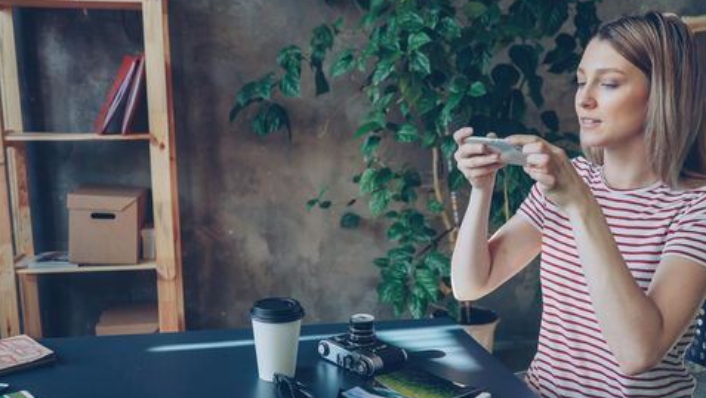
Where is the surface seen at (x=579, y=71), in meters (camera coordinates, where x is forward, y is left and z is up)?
(1.51, -0.51, 0.29)

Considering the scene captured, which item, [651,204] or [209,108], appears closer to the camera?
[651,204]

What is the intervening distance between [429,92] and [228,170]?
115 cm

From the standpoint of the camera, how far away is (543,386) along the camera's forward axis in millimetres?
1554

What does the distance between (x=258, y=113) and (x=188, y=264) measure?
0.88m

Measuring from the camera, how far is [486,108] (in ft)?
9.87

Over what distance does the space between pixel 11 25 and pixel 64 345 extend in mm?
2128

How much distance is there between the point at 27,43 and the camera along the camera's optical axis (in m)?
3.29

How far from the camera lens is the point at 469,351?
1.52 meters

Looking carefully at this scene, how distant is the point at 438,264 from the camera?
3035 millimetres

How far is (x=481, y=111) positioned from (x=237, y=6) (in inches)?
53.3

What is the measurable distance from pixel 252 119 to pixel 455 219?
3.80 feet

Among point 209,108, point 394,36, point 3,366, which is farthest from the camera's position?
point 209,108

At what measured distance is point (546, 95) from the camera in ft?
12.5

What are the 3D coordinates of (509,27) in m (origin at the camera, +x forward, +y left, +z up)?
(2.98, -0.69, 0.76)

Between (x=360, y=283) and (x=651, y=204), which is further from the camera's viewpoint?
(x=360, y=283)

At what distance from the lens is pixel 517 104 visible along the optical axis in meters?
3.11

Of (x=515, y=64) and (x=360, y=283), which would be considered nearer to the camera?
(x=515, y=64)

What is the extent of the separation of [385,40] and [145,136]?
1112 millimetres

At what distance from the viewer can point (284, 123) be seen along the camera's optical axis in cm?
330

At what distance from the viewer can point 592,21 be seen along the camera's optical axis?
3.14 meters

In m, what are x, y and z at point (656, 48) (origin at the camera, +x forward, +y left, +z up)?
(1.40, -0.63, 0.32)

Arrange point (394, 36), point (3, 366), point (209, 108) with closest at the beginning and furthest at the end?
point (3, 366) → point (394, 36) → point (209, 108)
